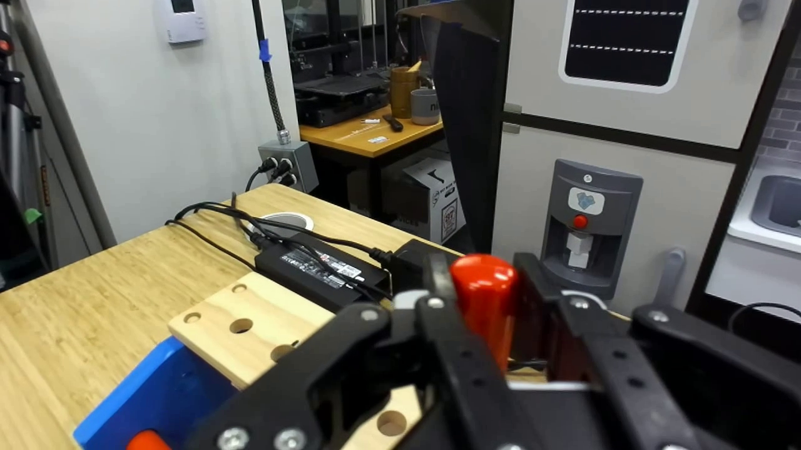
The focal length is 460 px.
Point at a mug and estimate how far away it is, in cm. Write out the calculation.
Pixel: (423, 95)
Edge pixels: (425, 89), (425, 125)
Size in the image = 125 - 89 = 36 px
Actual size: about 10.0 cm
Depth = focal length * actual size / size in the image = 460 * 10.0 / 36 = 127.8 cm
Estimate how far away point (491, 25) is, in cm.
94.9
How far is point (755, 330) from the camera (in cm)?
51.1
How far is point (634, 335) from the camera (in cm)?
11.4
